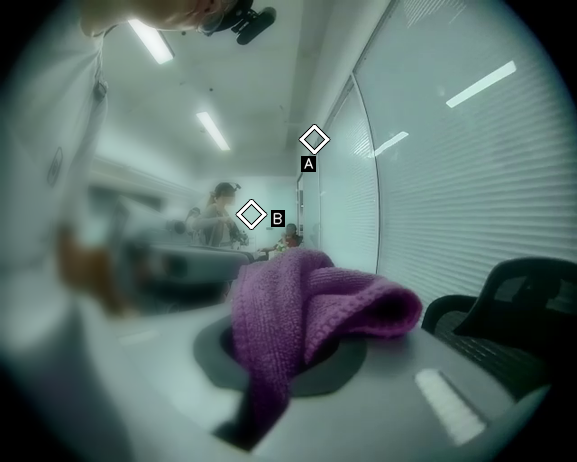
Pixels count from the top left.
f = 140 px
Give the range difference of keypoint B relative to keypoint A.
~1.76 m

